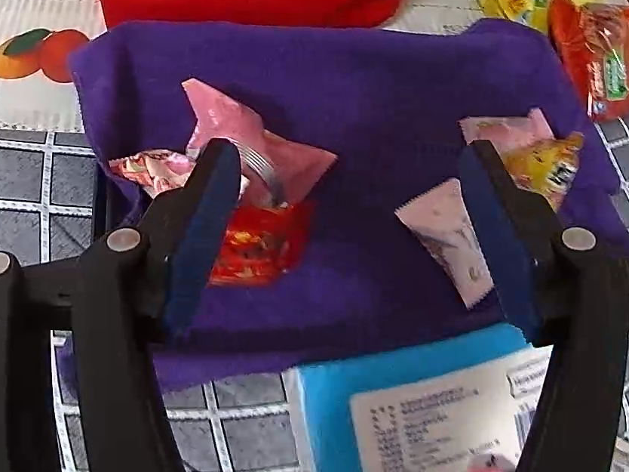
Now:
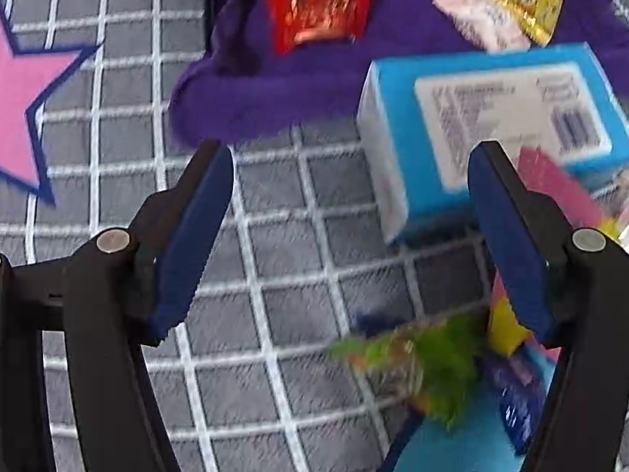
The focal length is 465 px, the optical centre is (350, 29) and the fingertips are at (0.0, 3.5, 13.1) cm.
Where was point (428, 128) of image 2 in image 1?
[362, 456]
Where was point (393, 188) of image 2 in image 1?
out of view
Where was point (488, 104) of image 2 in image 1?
[441, 415]
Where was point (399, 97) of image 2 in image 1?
[329, 422]
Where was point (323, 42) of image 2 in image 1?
[245, 287]
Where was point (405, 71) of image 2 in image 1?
[339, 381]
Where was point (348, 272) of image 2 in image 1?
out of view
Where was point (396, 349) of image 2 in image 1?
out of view
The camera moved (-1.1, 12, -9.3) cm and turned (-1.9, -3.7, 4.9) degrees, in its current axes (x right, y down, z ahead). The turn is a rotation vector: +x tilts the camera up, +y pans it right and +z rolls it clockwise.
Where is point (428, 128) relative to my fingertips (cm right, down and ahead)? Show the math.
In image 1: (362, 456)
Lens distortion: too large to triangulate
Depth ≈ 23.0 cm
Right of the camera ≈ 4.0 cm
Down from the camera ≈ 5.0 cm
From the fingertips = (right, down, depth) - fingertips = (4.0, 5.0, 23.0) - (0.0, 3.5, 13.1) = (4.0, 1.5, 9.9) cm
Between the fingers? no
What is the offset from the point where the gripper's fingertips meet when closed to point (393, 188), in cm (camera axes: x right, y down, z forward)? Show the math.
In image 1: out of view, so can't triangulate
Depth ≈ 22.4 cm
Right of the camera ≈ 2.2 cm
Down from the camera ≈ 8.0 cm
From the fingertips = (right, down, depth) - fingertips = (2.2, 8.0, 22.4) - (0.0, 3.5, 13.1) = (2.2, 4.5, 9.3) cm
Between the fingers? no
